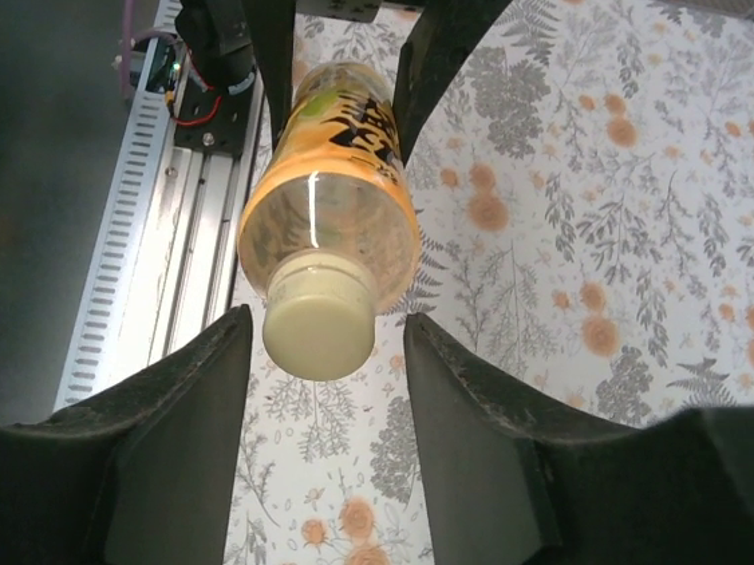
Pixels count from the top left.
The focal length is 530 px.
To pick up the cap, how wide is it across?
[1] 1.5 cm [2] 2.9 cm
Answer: [2] 2.9 cm
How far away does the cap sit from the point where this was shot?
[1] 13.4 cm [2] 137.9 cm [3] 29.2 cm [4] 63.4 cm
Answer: [1] 13.4 cm
